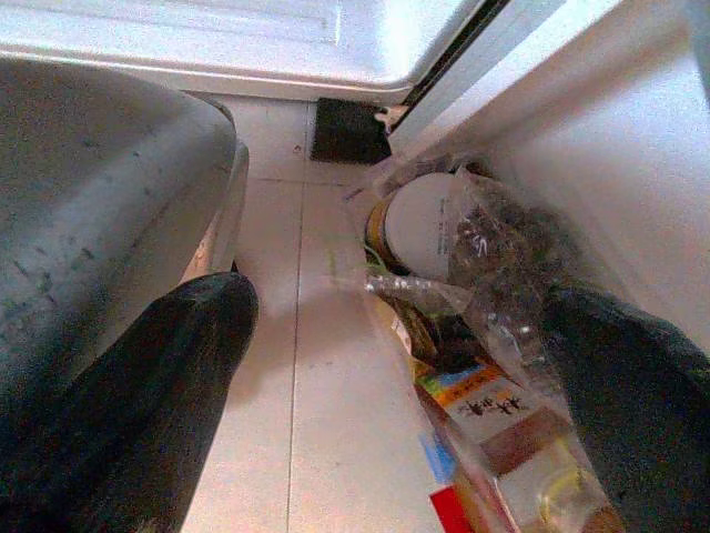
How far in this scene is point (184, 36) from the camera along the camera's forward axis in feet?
1.49

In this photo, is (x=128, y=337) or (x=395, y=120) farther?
(x=395, y=120)

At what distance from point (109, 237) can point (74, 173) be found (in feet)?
0.05

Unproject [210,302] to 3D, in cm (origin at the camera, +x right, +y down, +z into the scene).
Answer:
(-2.5, 0.7, 7.8)

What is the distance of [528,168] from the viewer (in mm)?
310

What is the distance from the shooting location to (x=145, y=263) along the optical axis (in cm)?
9.9

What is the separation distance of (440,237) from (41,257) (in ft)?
0.92

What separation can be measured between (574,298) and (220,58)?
19.10 inches

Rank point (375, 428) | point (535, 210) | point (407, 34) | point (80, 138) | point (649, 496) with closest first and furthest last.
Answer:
point (649, 496) < point (80, 138) < point (535, 210) < point (407, 34) < point (375, 428)

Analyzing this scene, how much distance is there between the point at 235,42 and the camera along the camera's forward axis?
1.536 ft

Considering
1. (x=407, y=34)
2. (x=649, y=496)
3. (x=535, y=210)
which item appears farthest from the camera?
(x=407, y=34)

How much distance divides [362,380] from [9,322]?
0.52 m

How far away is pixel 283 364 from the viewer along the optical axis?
547mm

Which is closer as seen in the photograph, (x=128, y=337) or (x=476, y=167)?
(x=128, y=337)

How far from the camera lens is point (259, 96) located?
1.691 ft

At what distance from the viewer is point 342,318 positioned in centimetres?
55.7

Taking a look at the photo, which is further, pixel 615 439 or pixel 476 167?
pixel 476 167

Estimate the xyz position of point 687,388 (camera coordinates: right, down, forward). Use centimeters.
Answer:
(4.6, 1.8, 6.3)

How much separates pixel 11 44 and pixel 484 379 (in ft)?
1.70

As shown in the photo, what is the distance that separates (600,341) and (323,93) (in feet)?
1.60

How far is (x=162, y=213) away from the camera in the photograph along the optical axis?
10.4 cm

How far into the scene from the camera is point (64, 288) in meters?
0.07

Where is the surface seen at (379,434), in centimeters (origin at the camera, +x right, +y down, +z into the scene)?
(2.9, 21.9, 56.9)
